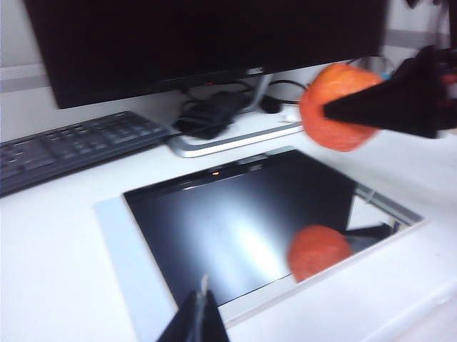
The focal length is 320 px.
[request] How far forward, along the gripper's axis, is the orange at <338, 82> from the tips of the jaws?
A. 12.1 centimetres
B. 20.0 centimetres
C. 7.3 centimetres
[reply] B. 20.0 centimetres
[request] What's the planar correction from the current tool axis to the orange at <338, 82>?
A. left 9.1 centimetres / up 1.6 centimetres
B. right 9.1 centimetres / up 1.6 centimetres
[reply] B. right 9.1 centimetres / up 1.6 centimetres
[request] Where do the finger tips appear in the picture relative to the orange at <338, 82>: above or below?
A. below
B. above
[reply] A. below
